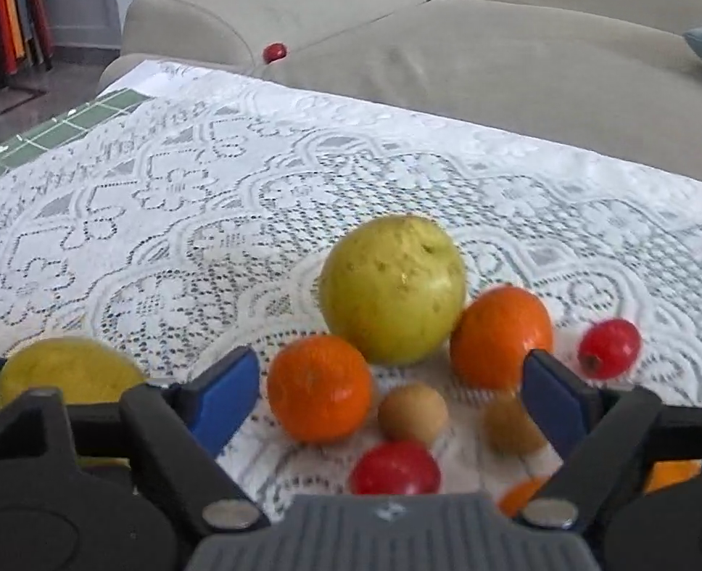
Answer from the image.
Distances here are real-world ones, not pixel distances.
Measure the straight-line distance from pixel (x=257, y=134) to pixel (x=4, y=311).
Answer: 10.7 inches
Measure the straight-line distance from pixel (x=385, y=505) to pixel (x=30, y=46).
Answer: 112.9 inches
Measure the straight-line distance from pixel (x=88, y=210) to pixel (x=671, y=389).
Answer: 15.7 inches
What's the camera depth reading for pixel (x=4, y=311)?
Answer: 11.5 inches
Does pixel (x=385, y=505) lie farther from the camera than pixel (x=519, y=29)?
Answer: no
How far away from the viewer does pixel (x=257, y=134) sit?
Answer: 18.6 inches
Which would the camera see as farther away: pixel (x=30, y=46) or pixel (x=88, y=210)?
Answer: pixel (x=30, y=46)
